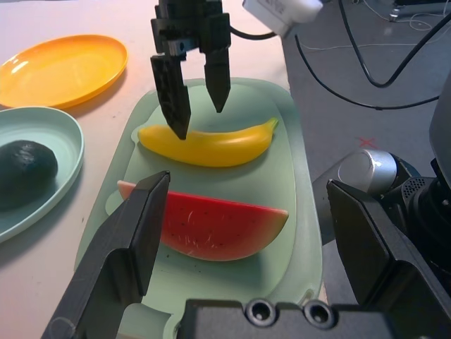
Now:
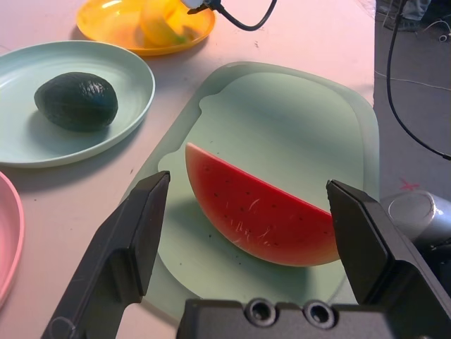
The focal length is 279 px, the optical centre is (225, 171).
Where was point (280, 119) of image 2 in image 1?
[209, 128]
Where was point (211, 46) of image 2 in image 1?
[131, 77]
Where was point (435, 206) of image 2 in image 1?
[373, 160]
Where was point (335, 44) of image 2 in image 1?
[244, 43]
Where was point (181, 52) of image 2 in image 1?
[103, 92]
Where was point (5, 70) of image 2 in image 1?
out of view
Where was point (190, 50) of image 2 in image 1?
[112, 88]
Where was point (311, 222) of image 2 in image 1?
[239, 216]
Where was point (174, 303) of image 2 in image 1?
[150, 327]
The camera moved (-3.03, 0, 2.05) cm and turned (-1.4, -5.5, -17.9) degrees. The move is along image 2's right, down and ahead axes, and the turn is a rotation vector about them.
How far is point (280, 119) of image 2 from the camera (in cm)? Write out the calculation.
In image 1: (209, 128)
Lens distortion: small
Corrected for the turn = (209, 128) rotated by (1.4, 5.5, 17.9) degrees = (250, 122)
Shift in x = 250 - 280 = -30 px
Pixels from centre = 250 - 225 = 25 px
Depth = (focal length × move right - pixels from centre × move ahead) / shift = (279 × (-3.03) - 25 × 2.05) / (-30) = (-845.37 - 51.25) / (-30) = -896.62 / (-30) = 29.9 cm
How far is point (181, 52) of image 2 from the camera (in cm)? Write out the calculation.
In image 1: (103, 92)
Lens distortion: small
Corrected for the turn = (103, 92) rotated by (1.4, 5.5, 17.9) degrees = (162, 58)
Shift in x = 162 - 181 = -19 px
Pixels from centre = 162 - 225 = -63 px
Depth = (focal length × move right - pixels from centre × move ahead) / shift = (279 × (-3.03) - (-63) × 2.05) / (-19) = (-845.37 - (-129.15)) / (-19) = -716.22 / (-19) = 37.7 cm
